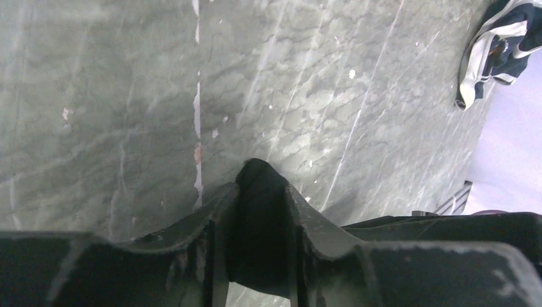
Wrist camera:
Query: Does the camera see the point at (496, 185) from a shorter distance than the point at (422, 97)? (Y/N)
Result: N.
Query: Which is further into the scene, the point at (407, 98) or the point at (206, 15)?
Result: My answer is the point at (407, 98).
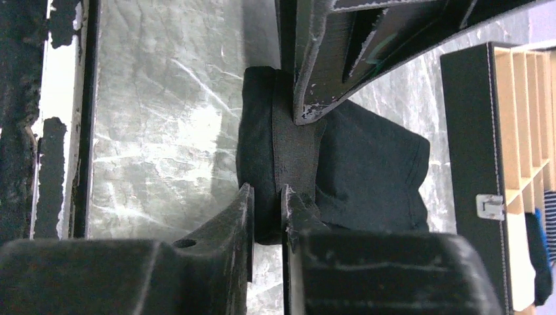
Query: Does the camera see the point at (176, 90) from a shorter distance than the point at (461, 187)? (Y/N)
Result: Y.
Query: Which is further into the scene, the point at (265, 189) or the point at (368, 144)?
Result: My answer is the point at (368, 144).
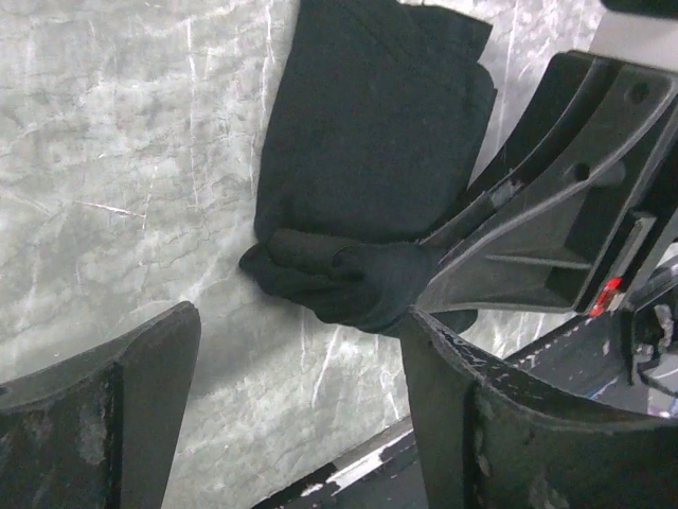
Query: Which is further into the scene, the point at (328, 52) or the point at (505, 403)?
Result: My answer is the point at (328, 52).
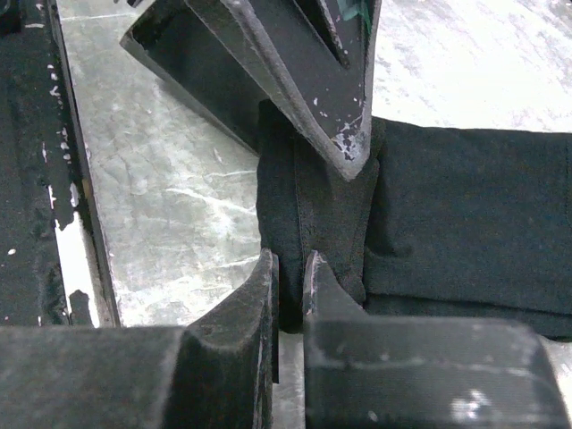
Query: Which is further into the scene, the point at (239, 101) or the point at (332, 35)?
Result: My answer is the point at (239, 101).
